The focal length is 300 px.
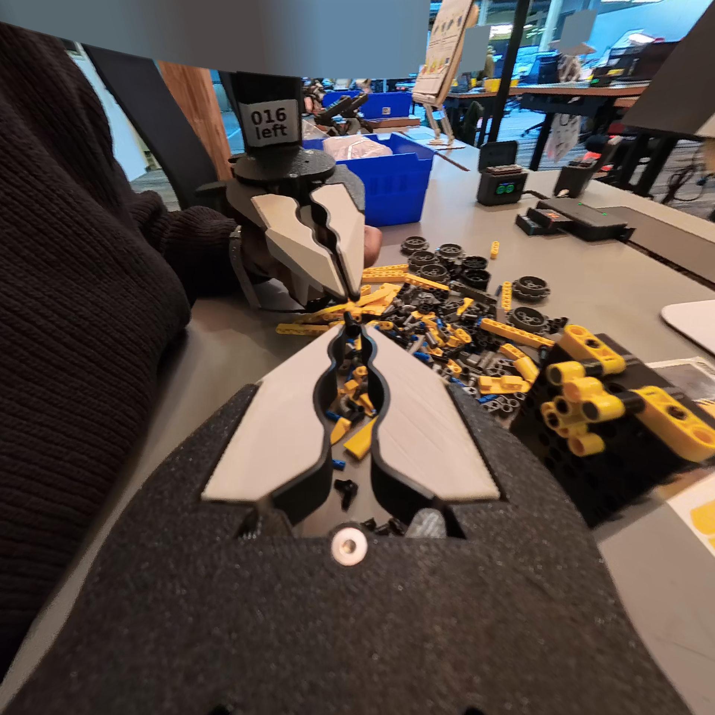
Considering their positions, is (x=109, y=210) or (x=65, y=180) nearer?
(x=65, y=180)

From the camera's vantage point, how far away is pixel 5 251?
14.9 centimetres

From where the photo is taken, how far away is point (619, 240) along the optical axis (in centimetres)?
43.6

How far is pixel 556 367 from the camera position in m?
0.106

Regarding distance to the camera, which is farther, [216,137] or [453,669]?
[216,137]

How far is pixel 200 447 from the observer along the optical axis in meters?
0.075

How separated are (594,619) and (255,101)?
0.906ft

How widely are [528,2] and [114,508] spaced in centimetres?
187.5

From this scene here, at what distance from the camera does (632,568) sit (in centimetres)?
15.3

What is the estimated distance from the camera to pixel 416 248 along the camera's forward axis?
421 mm

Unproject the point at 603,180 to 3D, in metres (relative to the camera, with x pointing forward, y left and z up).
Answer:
(2.195, -1.797, 1.293)

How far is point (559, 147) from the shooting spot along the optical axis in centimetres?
285.4

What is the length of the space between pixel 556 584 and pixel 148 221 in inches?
16.66

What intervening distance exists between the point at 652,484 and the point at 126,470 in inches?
10.85

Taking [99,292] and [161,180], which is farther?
[161,180]

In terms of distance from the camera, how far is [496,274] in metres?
0.376

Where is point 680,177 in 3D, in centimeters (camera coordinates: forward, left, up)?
(142.4, -153.3, 85.6)
